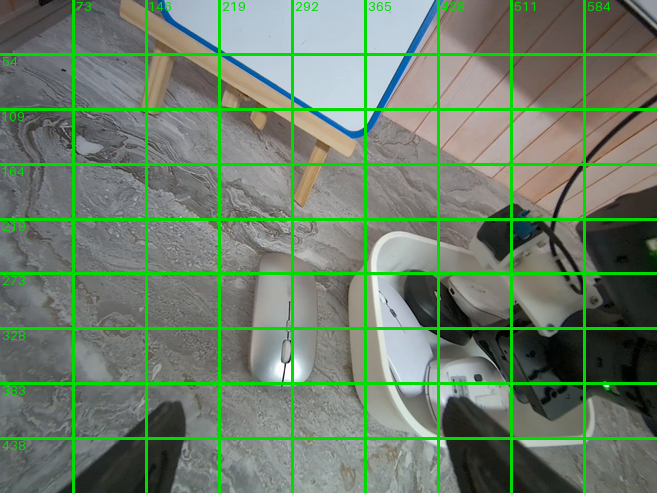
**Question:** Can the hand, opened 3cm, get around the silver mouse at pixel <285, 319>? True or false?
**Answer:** False.

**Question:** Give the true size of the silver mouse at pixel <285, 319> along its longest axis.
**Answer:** 10.5cm.

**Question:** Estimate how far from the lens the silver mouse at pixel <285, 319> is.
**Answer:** 22.1cm.

